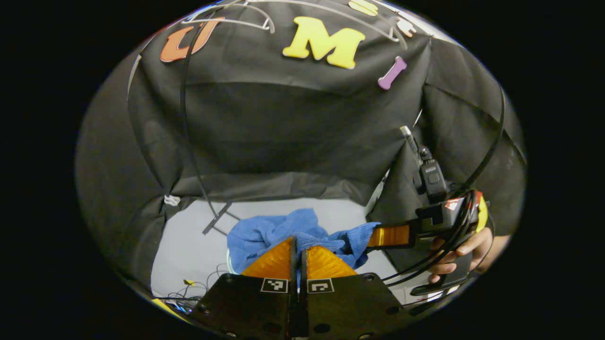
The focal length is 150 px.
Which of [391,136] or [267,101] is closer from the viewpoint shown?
[267,101]

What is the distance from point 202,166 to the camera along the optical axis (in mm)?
741

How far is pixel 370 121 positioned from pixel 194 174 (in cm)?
115.9

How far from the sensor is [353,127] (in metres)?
0.792

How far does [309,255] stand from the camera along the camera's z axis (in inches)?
4.14

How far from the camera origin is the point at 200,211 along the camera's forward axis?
89.2cm

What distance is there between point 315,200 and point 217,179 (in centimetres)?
77.5

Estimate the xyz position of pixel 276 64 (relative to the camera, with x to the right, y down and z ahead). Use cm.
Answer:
(-10.1, -48.6, 44.4)

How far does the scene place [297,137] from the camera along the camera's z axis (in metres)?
0.769

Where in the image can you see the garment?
(269,231)

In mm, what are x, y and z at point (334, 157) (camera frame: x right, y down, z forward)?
(212, -119, 957)

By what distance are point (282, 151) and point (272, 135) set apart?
5.28 inches

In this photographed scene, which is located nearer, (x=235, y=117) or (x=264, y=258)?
(x=264, y=258)

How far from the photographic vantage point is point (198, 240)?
737mm

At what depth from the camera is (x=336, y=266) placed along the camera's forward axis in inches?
3.46

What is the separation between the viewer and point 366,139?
0.879 metres

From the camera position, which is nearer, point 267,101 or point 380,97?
point 267,101

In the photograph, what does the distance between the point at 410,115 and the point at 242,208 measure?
4.418ft
